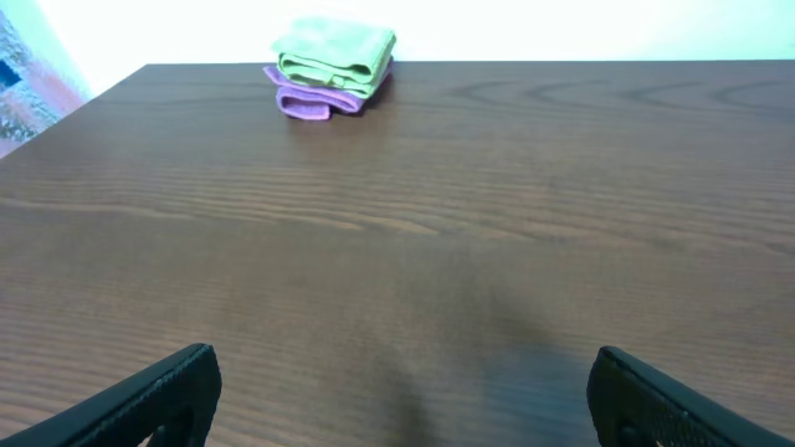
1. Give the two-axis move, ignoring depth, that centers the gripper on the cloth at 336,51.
0.073 m left / 0.048 m up
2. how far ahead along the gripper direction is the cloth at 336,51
~0.424 m
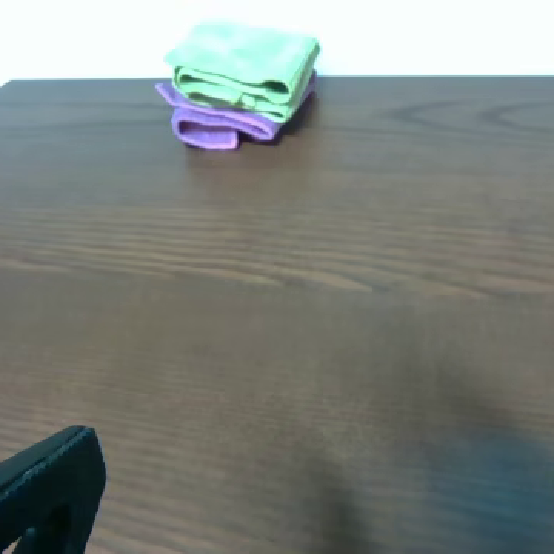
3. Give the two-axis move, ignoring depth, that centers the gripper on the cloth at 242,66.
0.077 m left / 0.046 m up
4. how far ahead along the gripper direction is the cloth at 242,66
~0.416 m
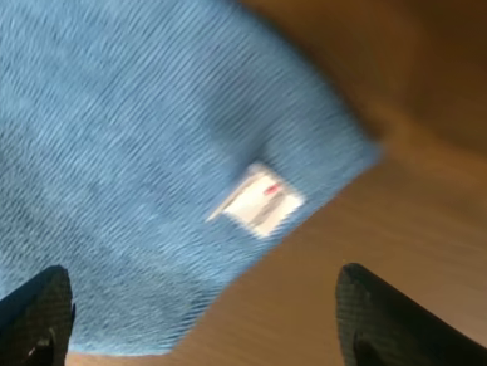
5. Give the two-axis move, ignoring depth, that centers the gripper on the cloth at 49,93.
0.054 m left / 0.028 m up
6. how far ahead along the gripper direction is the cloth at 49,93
~0.068 m
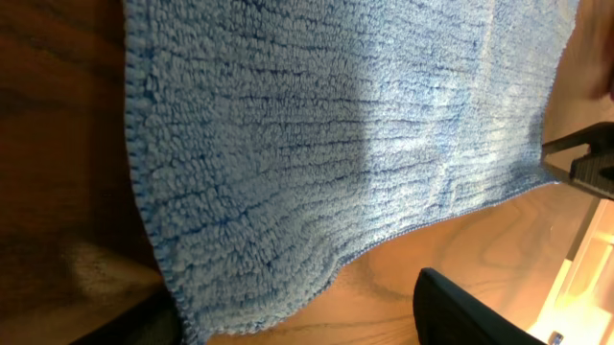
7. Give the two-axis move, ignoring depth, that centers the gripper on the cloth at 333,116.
0.009 m right / 0.043 m up
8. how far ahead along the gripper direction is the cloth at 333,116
~0.034 m
